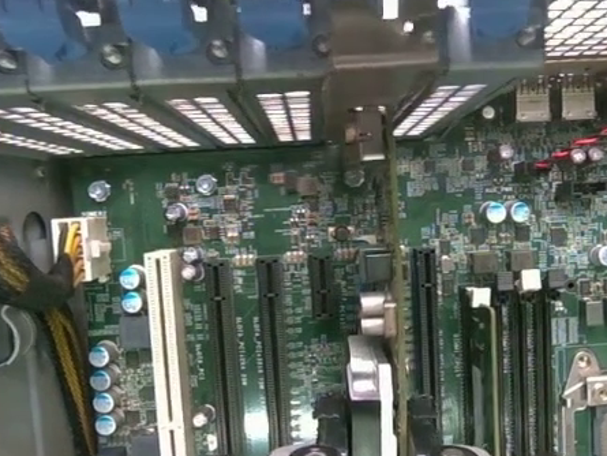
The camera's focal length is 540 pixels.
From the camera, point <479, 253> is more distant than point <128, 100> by 91 mm.
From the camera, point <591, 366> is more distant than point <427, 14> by 108 mm.
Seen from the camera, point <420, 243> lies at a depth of 215 mm.
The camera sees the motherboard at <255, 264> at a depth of 213 mm.
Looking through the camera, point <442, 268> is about 214 mm away.
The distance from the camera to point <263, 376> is 217 mm.
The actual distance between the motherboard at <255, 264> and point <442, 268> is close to 75 mm.
